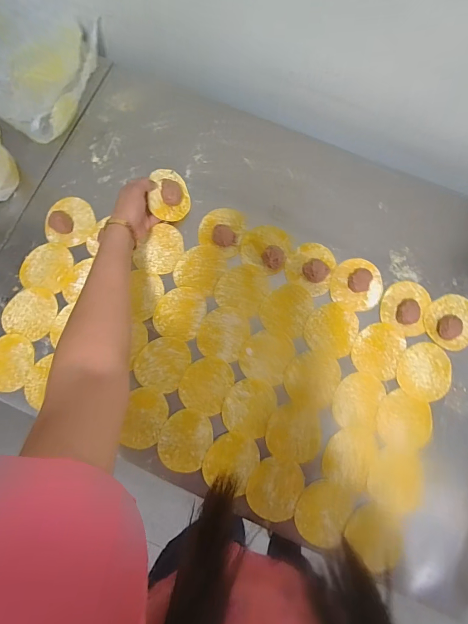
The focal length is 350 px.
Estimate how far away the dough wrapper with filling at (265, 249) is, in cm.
55.9
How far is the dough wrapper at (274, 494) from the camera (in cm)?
49.6
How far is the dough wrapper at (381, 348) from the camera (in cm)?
53.3
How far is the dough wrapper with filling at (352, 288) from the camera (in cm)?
54.8
